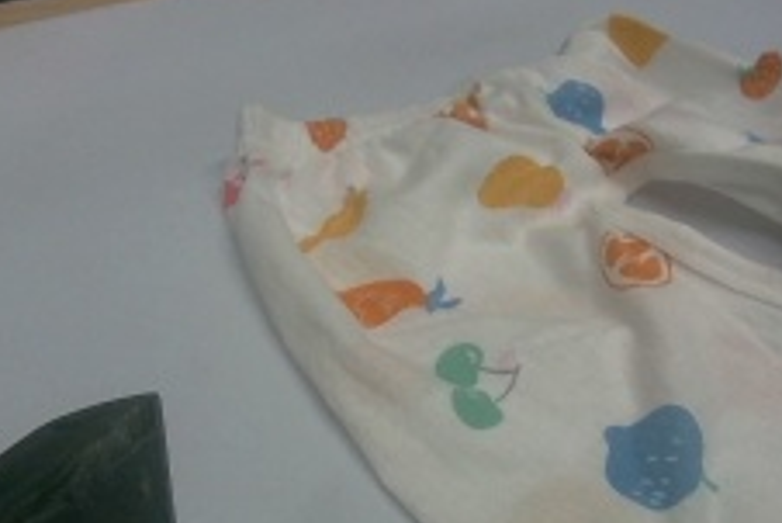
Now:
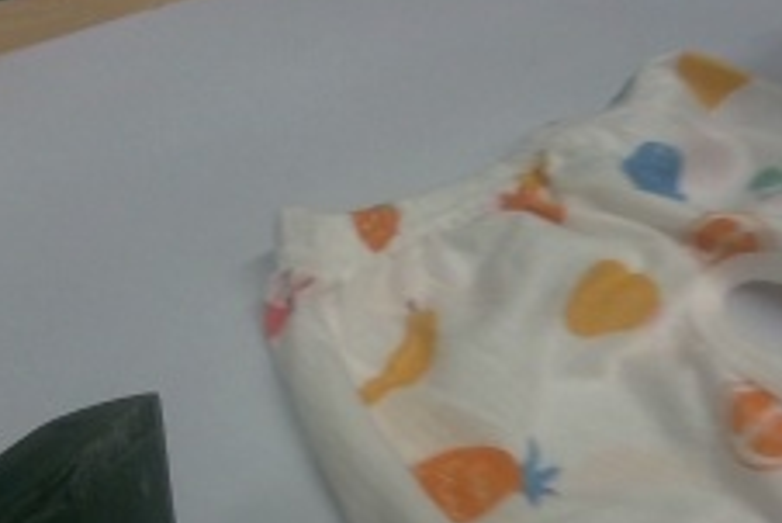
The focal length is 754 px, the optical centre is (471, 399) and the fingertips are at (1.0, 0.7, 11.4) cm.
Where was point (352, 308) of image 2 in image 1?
[300, 189]
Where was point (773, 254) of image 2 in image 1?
[662, 153]
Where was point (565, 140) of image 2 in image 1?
[498, 76]
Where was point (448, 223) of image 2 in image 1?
[388, 131]
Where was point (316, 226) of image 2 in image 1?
[273, 124]
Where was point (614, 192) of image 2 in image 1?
[536, 114]
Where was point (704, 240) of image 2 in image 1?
[609, 151]
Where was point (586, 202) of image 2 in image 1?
[508, 117]
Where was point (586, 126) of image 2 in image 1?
[518, 67]
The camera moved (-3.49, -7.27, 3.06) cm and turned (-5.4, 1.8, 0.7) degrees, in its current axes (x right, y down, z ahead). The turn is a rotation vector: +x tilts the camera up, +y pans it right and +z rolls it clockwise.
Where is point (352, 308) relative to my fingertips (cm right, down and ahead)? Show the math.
Same point in image 1: (300, 189)
Lens distortion: small
Without the rotation = (300, 189) rotated by (5.4, -1.8, -0.7) degrees = (266, 110)
Disparity in y = 110 - 308 = -198 px
Pixels from centre = 110 - 399 = -289 px
Depth = (focal length · move down - pixels from centre · move ahead) / disparity = (754 · (-7.27) - (-289) · 3.06) / (-198) = (-5481.58 - (-884.34)) / (-198) = -4597.24 / (-198) = 23.2 cm
Right of the camera = (x - centre x) · depth / focal length = (352 - 471) · 23.2 / 754 = -3.7 cm
Down from the camera = (y - centre y) · depth / focal length = (308 - 399) · 23.2 / 754 = -2.8 cm
Offset = (right, down, depth) - fingertips = (-3.7, -2.8, 23.2) - (1.0, 0.7, 11.4) = (-4.7, -3.5, 11.8) cm
Would the fingertips close on that exact spot? no
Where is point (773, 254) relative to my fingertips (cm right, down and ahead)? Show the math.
Same point in image 1: (662, 153)
Lens distortion: small
Without the rotation = (662, 153) rotated by (5.4, -1.8, -0.7) degrees = (640, 72)
Disparity in y = 72 - 254 = -182 px
Pixels from centre = 72 - 399 = -327 px
Depth = (focal length · move down - pixels from centre · move ahead) / disparity = (754 · (-7.27) - (-327) · 3.06) / (-182) = (-5481.58 - (-1000.62)) / (-182) = -4480.96 / (-182) = 24.6 cm
Right of the camera = (x - centre x) · depth / focal length = (773 - 471) · 24.6 / 754 = 9.9 cm
Down from the camera = (y - centre y) · depth / focal length = (254 - 399) · 24.6 / 754 = -4.7 cm
Offset = (right, down, depth) - fingertips = (9.9, -4.7, 24.6) - (1.0, 0.7, 11.4) = (8.9, -5.4, 13.2) cm
Would the fingertips close on that exact spot? no
